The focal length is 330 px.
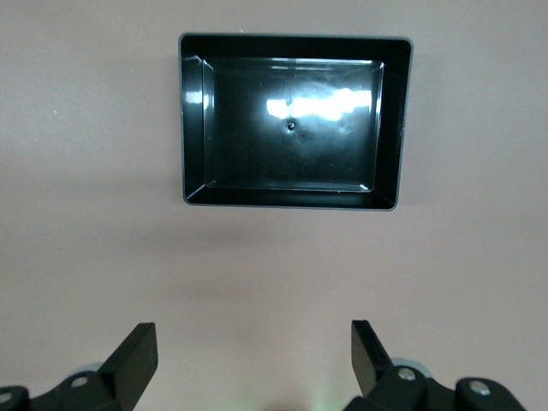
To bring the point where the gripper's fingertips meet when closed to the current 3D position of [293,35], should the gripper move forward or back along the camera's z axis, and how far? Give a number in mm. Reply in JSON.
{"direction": "forward", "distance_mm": 295}

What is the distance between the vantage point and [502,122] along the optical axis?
0.554 meters

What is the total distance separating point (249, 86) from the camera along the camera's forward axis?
0.560m

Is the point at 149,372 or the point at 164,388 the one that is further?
the point at 164,388

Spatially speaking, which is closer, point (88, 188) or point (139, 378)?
point (139, 378)

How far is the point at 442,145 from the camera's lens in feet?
1.862

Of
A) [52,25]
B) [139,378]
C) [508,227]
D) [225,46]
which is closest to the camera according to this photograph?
[139,378]

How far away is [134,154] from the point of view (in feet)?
1.932

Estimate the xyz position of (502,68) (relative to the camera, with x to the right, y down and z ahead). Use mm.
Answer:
(370, -226, 537)

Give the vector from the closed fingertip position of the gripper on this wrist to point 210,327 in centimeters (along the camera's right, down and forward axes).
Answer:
(-12.0, 18.0, 49.2)

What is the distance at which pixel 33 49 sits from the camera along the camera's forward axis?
1.817ft

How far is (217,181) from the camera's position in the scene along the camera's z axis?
59.6 cm

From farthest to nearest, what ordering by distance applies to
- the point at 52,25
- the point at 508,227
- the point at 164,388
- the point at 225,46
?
the point at 164,388
the point at 508,227
the point at 52,25
the point at 225,46

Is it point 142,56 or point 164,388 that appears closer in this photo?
point 142,56

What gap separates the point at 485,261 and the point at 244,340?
48.2 cm

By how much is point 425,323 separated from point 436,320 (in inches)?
0.85

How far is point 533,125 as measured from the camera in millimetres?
554

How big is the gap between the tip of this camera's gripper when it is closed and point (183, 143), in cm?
39.4

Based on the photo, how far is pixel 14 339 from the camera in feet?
2.223

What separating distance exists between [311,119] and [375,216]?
0.207 metres

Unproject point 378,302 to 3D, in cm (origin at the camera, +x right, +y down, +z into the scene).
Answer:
(19.5, 18.3, 63.2)

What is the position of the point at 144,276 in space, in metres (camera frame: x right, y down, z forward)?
(-0.255, 0.134, 0.638)

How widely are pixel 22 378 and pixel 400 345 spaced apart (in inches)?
31.04

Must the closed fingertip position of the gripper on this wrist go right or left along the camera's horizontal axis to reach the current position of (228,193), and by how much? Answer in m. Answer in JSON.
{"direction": "left", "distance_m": 0.071}

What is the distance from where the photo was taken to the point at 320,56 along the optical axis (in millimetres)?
536

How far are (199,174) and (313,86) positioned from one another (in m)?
0.244

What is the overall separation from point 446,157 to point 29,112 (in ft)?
2.404
